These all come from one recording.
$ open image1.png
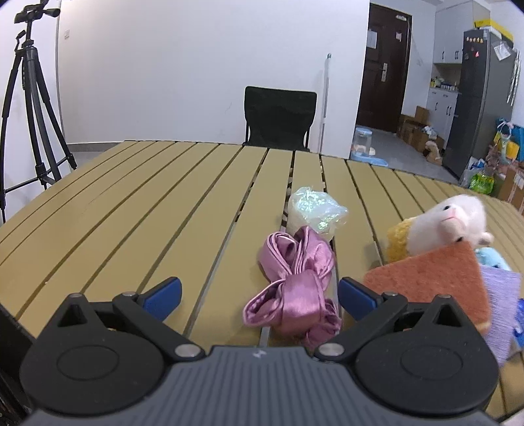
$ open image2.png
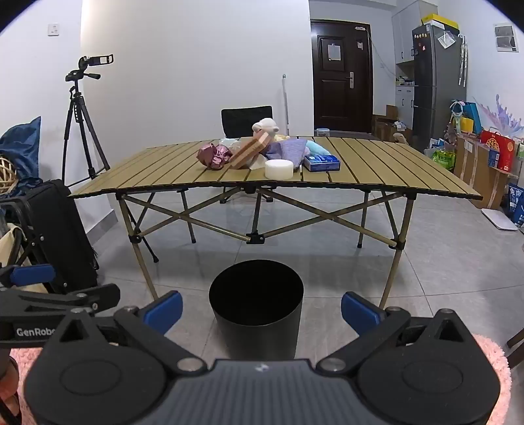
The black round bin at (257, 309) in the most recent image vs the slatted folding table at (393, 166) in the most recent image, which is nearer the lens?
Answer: I'd say the slatted folding table.
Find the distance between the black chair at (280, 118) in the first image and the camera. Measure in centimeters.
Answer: Depth: 116.4cm.
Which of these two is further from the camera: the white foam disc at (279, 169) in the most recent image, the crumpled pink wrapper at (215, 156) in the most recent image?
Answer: The farther one is the crumpled pink wrapper.
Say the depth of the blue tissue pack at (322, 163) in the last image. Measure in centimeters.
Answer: Close to 51.9cm.
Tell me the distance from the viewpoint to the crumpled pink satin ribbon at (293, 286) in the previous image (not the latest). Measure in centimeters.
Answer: Looks like 14.3cm.
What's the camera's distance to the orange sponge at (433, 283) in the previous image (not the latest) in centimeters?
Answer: 13.7cm, roughly.
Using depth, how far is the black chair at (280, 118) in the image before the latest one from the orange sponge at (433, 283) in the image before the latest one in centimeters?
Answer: Somewhere around 115.3cm.
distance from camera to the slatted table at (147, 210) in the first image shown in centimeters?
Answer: It's roughly 30.9cm from the lens.
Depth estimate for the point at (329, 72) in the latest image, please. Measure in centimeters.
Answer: About 339.5cm from the camera.
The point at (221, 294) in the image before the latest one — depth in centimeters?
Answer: 20.4cm or so.
